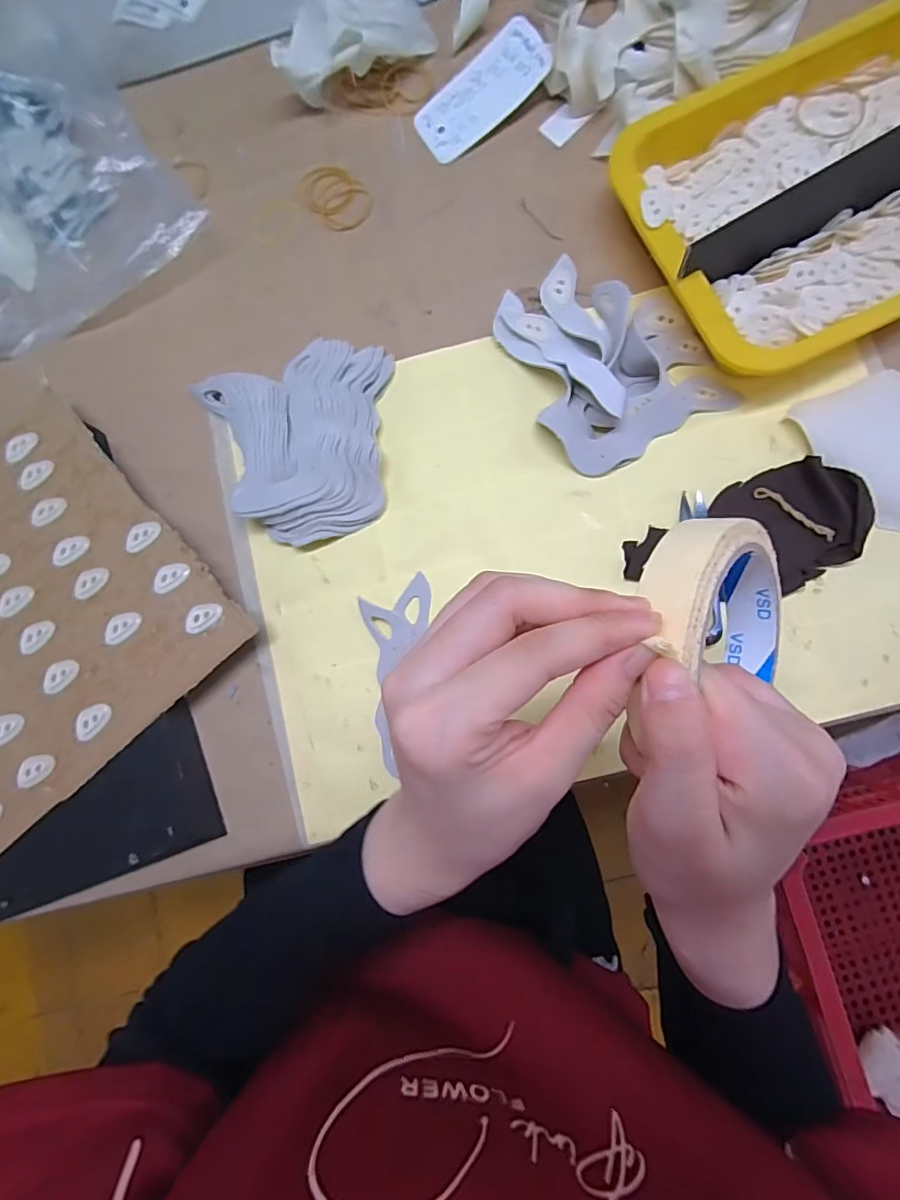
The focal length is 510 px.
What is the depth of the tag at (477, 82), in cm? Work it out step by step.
Opposite edges: (427, 149), (541, 36)
Real size ≈ 12.2 cm
Size in pixels = √((541 − 427)² + (149 − 36)²) = 161 px
Distance = focal length × real size / size in pixels = 510 × 12.2 / 161 = 38.6 cm
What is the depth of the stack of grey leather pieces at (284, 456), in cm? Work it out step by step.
Opposite edges: (315, 340), (315, 544)
Real size ≈ 14.4 cm
Size in pixels = 544 − 340 = 204 px
Distance = focal length × real size / size in pixels = 510 × 14.4 / 204 = 36.0 cm
